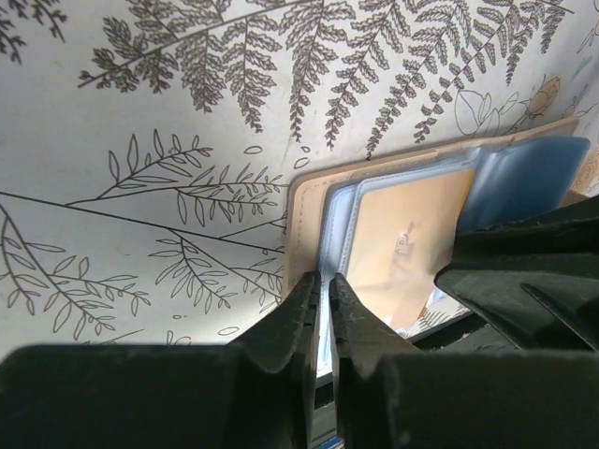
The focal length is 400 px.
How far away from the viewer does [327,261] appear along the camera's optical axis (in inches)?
5.64

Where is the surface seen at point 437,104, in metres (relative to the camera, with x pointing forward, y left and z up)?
(0.133, -0.047, 0.041)

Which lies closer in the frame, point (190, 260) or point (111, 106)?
point (111, 106)

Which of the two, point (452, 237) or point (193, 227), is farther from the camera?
point (452, 237)

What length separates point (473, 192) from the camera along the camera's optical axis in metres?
0.167

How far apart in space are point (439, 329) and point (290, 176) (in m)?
0.205

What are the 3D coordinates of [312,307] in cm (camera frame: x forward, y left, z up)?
(11.8, -0.4, -2.4)

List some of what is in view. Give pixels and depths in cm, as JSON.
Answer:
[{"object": "yellow-orange credit card", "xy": [402, 238], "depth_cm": 15.6}]

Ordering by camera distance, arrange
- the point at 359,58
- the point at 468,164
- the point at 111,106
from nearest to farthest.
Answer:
the point at 111,106 → the point at 359,58 → the point at 468,164

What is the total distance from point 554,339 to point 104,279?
18.1 centimetres

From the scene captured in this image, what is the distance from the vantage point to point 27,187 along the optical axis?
0.277ft

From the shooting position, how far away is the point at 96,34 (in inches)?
2.96

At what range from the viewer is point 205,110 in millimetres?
94

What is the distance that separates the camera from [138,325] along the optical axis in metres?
0.122

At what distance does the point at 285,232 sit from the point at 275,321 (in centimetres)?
4.2

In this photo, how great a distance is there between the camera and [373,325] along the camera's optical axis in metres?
0.091

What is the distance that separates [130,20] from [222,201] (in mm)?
48

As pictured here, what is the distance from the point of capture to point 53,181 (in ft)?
0.283
